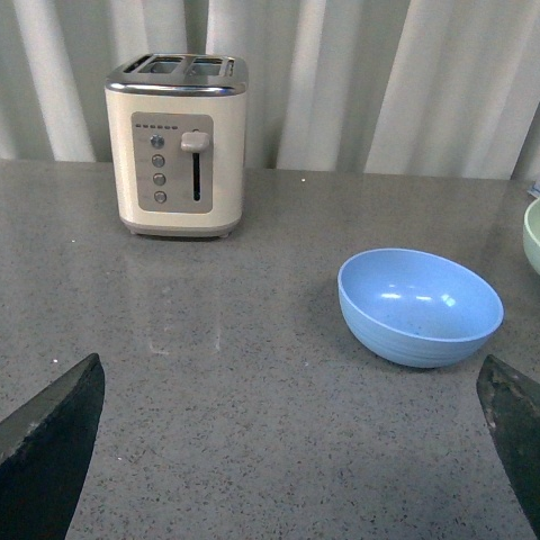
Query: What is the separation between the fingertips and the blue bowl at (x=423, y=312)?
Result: 357 millimetres
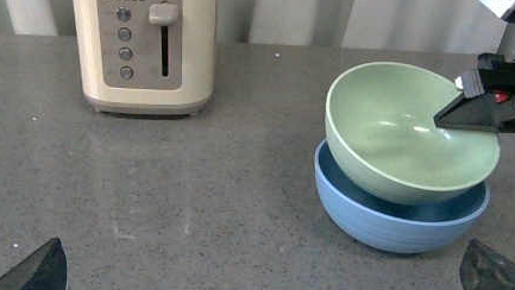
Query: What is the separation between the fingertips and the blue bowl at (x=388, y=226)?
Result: 256 millimetres
